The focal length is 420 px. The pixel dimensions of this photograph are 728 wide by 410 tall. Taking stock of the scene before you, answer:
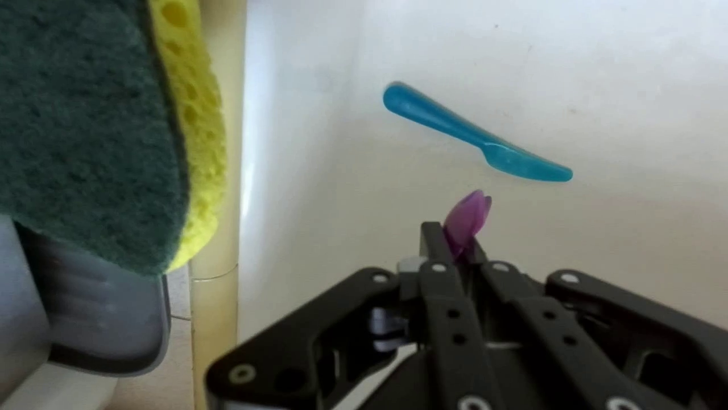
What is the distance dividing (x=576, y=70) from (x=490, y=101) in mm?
64

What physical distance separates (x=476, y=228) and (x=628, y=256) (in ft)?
0.992

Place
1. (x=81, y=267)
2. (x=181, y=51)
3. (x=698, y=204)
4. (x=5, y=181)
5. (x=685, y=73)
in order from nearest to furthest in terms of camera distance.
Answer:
(x=181, y=51)
(x=5, y=181)
(x=81, y=267)
(x=685, y=73)
(x=698, y=204)

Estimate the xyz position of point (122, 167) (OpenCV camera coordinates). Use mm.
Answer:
(-61, -10, 105)

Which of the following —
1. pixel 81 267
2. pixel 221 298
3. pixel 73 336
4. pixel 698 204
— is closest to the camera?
pixel 81 267

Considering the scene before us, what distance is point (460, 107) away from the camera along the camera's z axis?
1.101 ft

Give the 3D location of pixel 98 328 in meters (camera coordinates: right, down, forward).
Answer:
(-0.119, 0.054, 0.185)

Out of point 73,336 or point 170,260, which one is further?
point 73,336

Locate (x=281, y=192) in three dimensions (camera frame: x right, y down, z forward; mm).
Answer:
(-79, -13, 388)

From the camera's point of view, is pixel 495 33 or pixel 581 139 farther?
pixel 581 139

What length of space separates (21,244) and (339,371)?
12.7 cm

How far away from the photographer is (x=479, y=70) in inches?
12.62

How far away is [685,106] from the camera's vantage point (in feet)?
1.040

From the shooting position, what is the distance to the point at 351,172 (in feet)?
1.217

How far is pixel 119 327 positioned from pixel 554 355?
178 mm

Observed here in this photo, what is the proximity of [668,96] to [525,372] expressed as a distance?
1.053 ft

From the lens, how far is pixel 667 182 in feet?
1.137

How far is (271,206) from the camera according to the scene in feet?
1.299

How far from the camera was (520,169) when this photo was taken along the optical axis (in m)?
0.352

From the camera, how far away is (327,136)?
1.171 feet

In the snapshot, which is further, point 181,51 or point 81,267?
point 81,267

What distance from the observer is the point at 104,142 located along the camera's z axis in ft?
0.339

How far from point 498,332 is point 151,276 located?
0.320 feet
